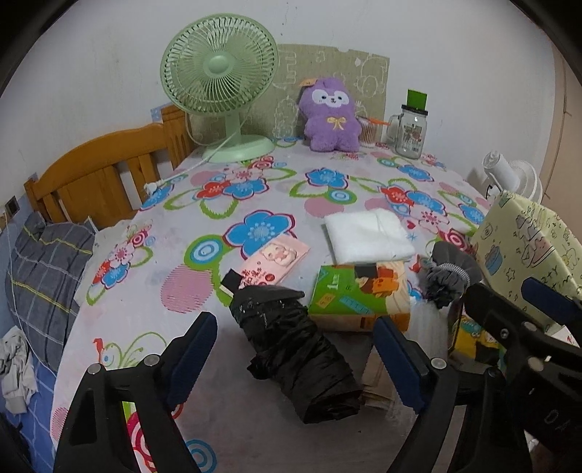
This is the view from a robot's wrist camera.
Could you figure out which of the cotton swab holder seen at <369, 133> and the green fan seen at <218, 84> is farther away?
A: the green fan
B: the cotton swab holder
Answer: B
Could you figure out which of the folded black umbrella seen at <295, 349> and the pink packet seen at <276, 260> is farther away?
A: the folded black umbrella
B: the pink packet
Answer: B
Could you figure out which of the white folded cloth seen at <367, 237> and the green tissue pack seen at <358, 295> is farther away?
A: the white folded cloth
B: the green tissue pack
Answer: A
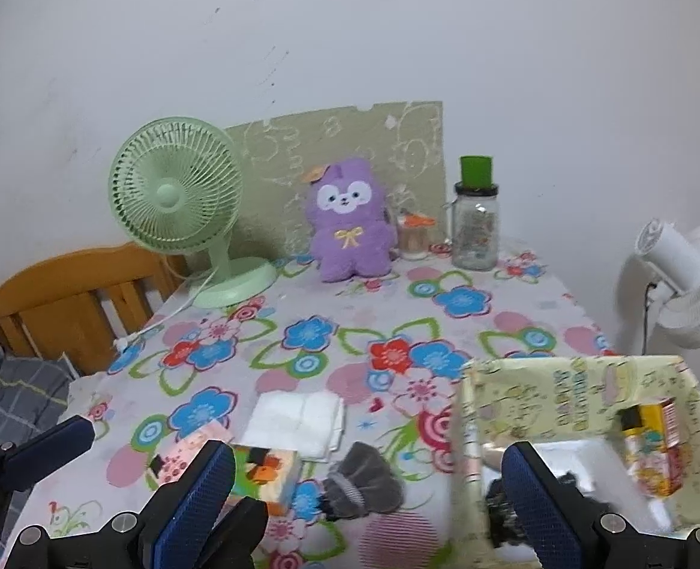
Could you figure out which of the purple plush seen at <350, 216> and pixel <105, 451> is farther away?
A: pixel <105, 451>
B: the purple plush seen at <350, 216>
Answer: B
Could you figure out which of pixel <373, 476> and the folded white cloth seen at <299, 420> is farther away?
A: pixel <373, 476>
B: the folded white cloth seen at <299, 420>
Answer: B
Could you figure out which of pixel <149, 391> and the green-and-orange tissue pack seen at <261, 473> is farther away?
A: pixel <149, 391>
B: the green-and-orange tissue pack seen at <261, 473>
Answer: A
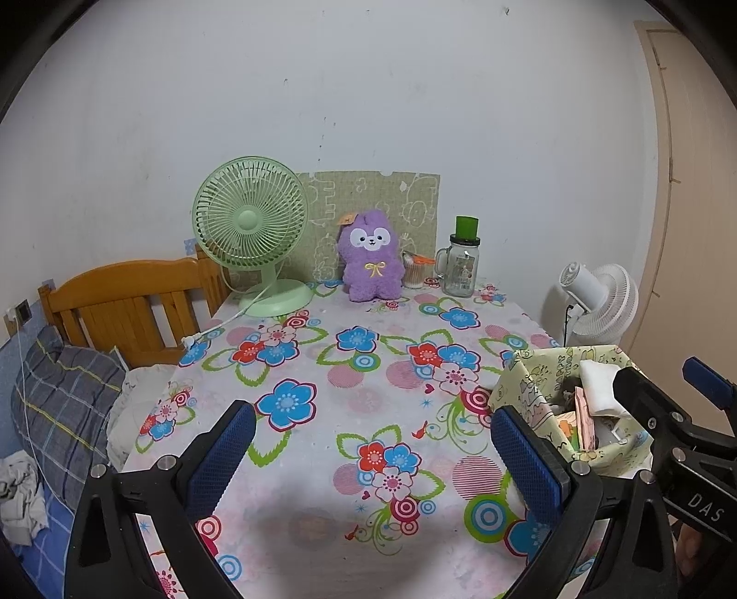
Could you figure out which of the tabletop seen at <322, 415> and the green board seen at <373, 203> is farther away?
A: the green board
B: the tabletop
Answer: A
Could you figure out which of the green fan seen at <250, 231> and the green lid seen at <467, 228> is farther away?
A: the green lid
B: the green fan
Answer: A
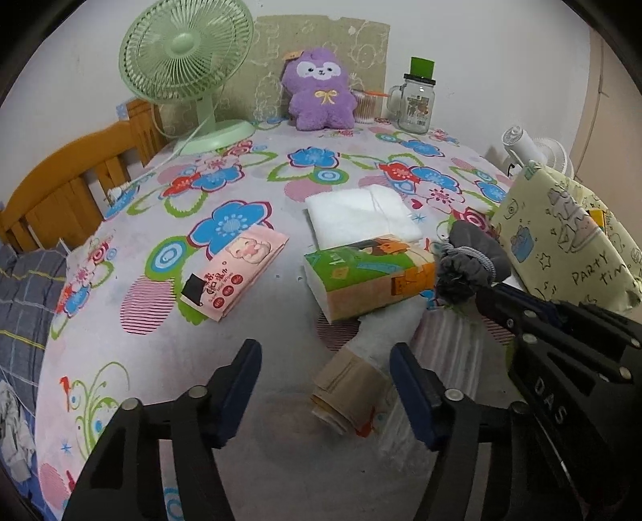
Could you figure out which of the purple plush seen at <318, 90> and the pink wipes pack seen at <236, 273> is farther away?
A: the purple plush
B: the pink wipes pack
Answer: A
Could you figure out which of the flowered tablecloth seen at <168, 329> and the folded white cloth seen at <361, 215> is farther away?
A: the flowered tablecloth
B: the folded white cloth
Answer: B
